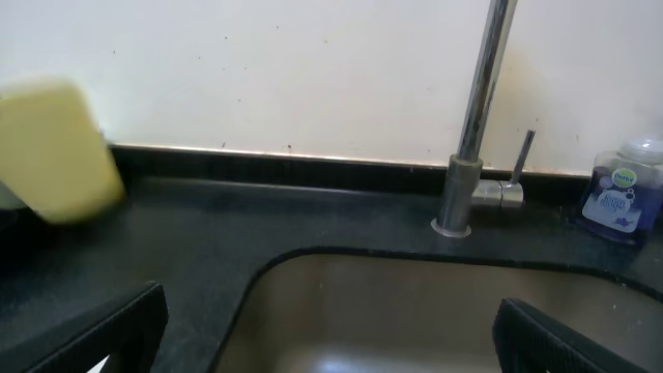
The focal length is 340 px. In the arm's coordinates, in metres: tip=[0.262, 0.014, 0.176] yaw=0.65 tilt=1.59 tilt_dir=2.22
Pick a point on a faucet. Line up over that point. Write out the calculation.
Faucet: at (468, 192)
Where the gripper would land: below the image
Gap right in the image: about 0.163 m
Gap up in the image: about 0.289 m
Image right, in the arm's axes = (cos(yaw), sin(yaw)) = (cos(0.65), sin(0.65)) = (0.796, 0.605)
Image up, in the arm's axes = (-sin(yaw), cos(yaw)) = (-0.605, 0.796)
Move = gap right * image right + gap up * image up = 0.163 * (0.796, 0.605) + 0.289 * (-0.605, 0.796) = (-0.045, 0.329) m
Target = tip + move = (0.262, 0.014) + (-0.045, 0.329) = (0.217, 0.343) m
Length of the move = sqrt((-0.045)^2 + 0.329^2) = 0.332 m
Lined up already (within 0.02 m)? 0.332 >= 0.02, so no
